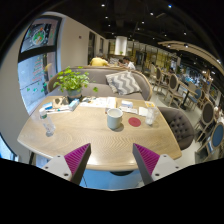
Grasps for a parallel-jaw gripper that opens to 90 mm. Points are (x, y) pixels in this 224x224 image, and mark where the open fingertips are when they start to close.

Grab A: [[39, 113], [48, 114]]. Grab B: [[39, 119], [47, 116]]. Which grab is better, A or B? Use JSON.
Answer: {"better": "A", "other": "misses"}

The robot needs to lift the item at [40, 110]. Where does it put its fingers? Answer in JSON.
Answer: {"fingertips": [[40, 118], [47, 110]]}

